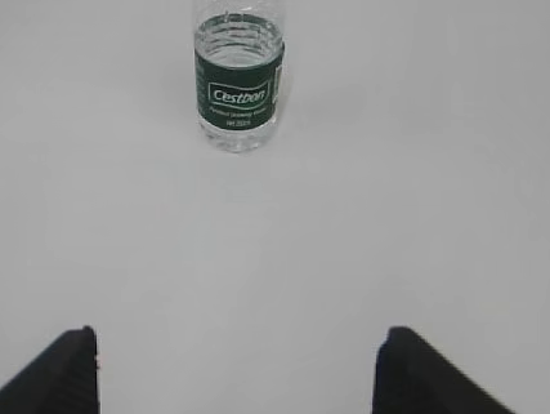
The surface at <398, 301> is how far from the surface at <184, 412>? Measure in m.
0.146 m
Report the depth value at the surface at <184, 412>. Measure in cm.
34.3 cm
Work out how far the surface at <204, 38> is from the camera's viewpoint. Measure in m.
0.404 m
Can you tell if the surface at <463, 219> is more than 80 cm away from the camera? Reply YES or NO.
NO
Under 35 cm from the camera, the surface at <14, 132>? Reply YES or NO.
NO
